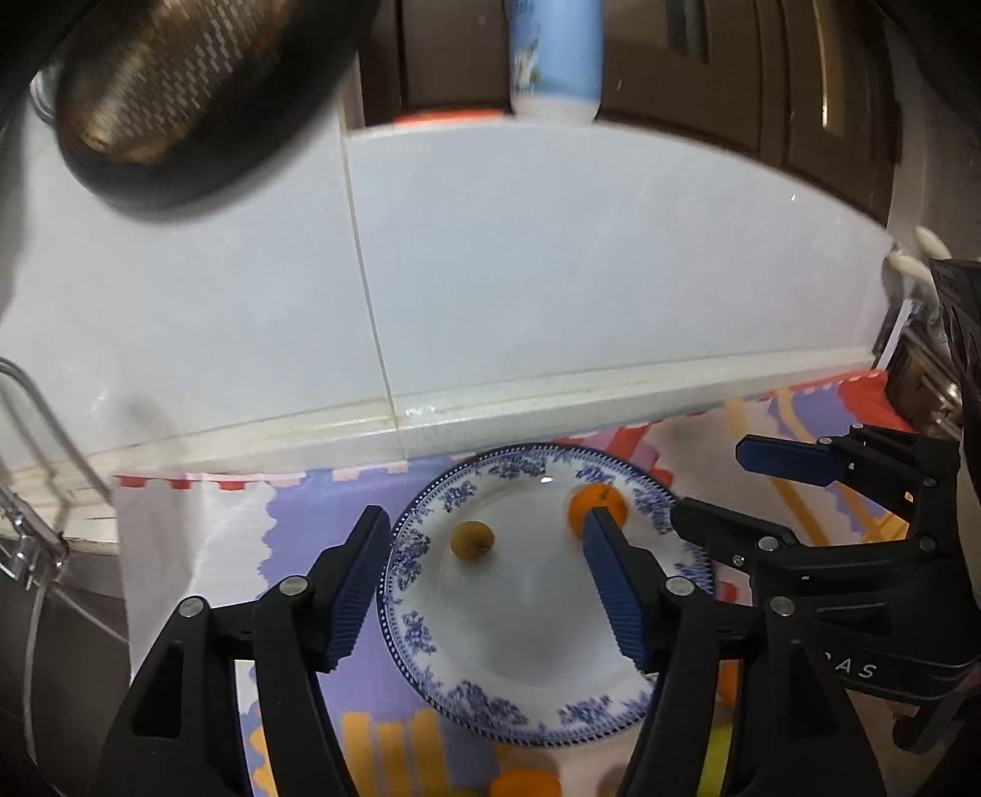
Find the true width of the small brownish-yellow fruit near (472, 540). Answer in cm. -> I'd estimate 2.8 cm.
From the small brownish-yellow fruit near (472, 540), how far is the blue-and-white patterned plate near (526, 704) (cm)? -> That's roughly 10.8 cm.
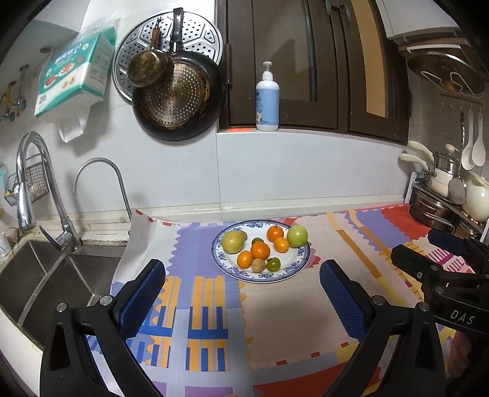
Find the true width of the yellow-green apple near (233, 242). Answer in cm. -> I'd estimate 4.8 cm.
From the larger orange near (260, 249), how far is the small green fruit near (273, 264) (cm)? -> That's roughly 3.9 cm.
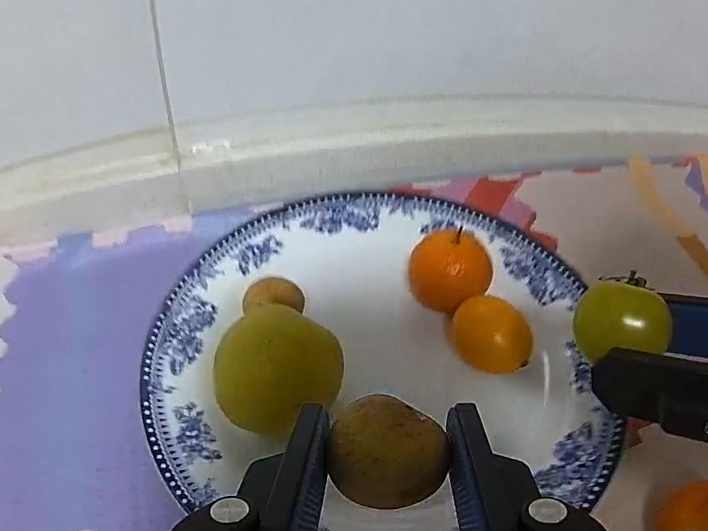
Find the true width of the large green fruit near (276, 367). Answer in cm. -> I'd estimate 4.7 cm.
From the blue-patterned plate near (198, 308), how far is the brown round fruit near (387, 452) (cm)? -> That's roughly 15.9 cm.
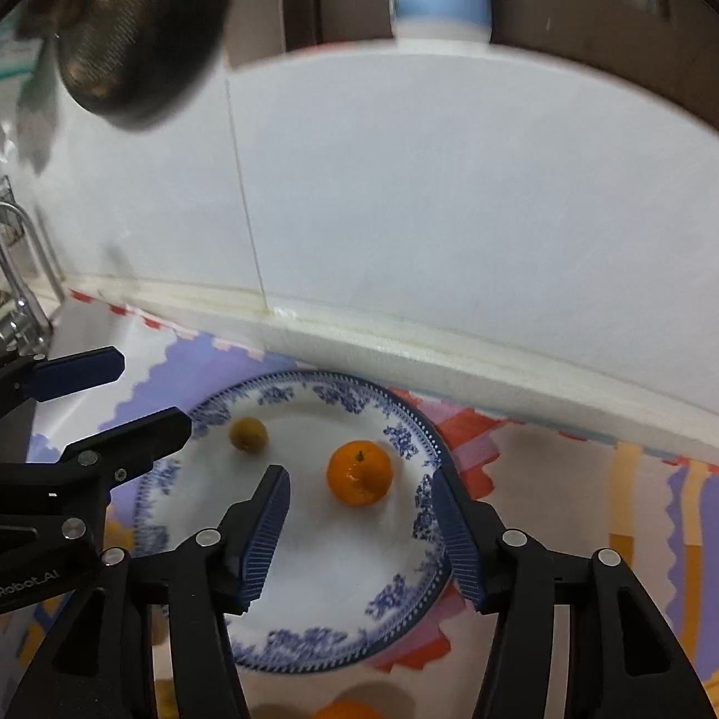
Find the true width of the orange mandarin near (358, 472). Answer in cm. -> I'd estimate 4.1 cm.
From the orange mandarin near (358, 472), how far is the blue-and-white patterned plate near (333, 641) (cm)? -> That's roughly 9.8 cm.
